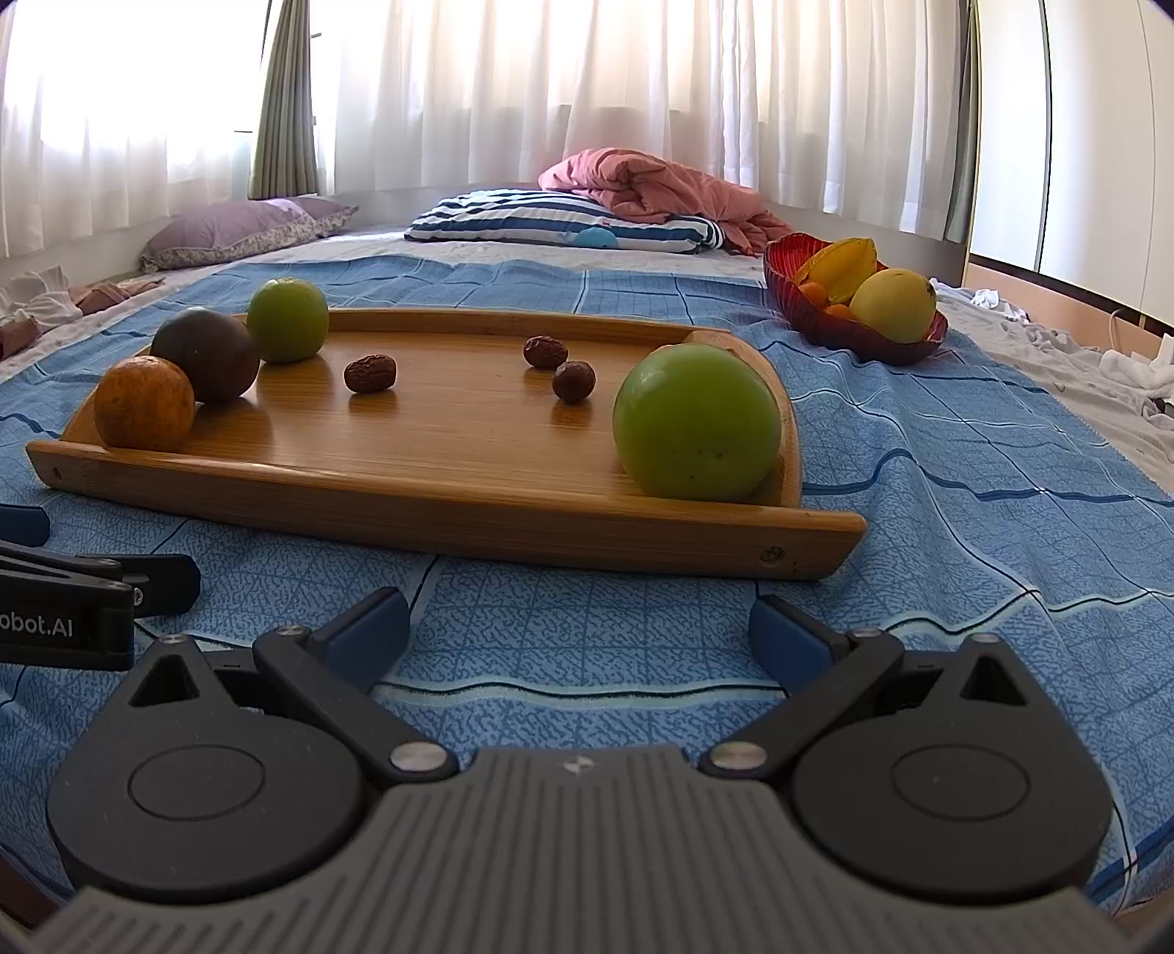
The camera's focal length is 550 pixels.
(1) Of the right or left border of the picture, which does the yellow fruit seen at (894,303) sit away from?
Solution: left
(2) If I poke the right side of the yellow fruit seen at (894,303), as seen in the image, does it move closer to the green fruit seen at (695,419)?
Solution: yes
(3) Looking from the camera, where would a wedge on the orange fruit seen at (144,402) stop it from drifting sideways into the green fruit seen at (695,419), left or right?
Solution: right
